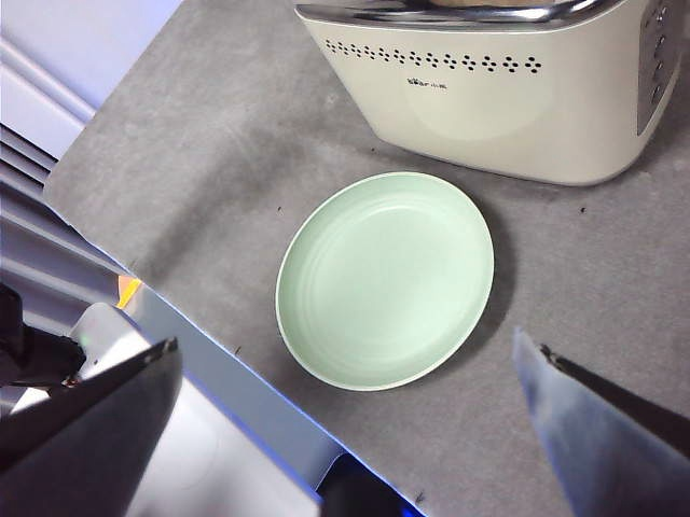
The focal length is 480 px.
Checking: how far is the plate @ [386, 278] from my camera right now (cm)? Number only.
42.7

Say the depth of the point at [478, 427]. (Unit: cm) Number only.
34.5

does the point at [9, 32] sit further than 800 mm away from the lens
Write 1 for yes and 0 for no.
1

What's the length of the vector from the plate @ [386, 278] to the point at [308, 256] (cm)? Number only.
8.6

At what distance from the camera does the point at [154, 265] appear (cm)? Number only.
58.2

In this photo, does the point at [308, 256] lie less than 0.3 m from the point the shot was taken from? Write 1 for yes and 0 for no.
0

